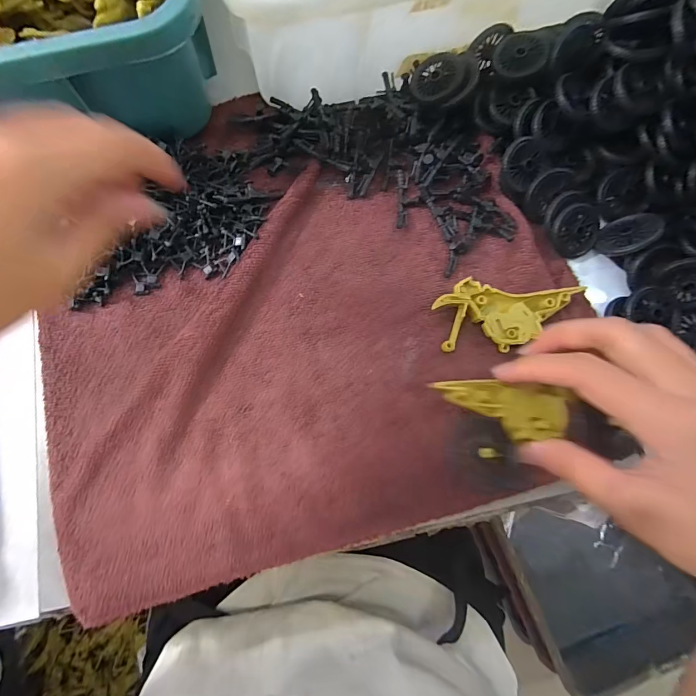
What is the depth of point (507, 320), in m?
0.249
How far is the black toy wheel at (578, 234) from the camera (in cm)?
26.9
